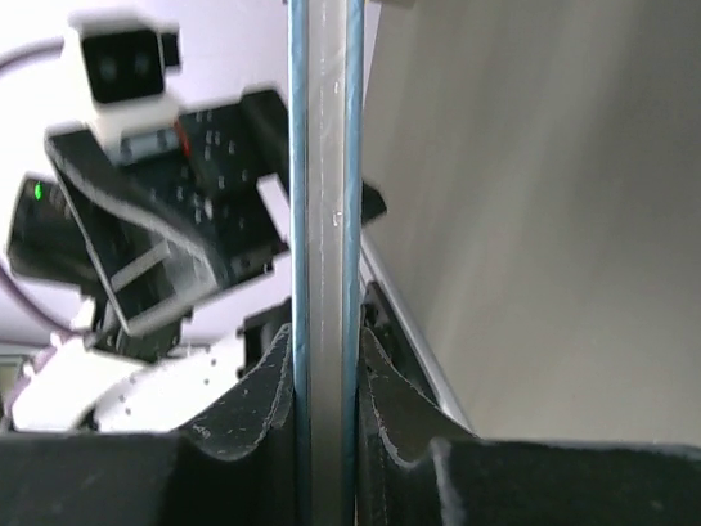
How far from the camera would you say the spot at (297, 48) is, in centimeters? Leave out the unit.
7.9

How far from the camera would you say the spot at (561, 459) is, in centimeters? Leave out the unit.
3.3

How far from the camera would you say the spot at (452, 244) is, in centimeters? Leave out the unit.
42.2

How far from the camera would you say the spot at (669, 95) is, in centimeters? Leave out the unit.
22.4

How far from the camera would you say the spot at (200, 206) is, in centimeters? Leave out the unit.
26.9

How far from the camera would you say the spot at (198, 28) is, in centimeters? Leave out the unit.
60.2

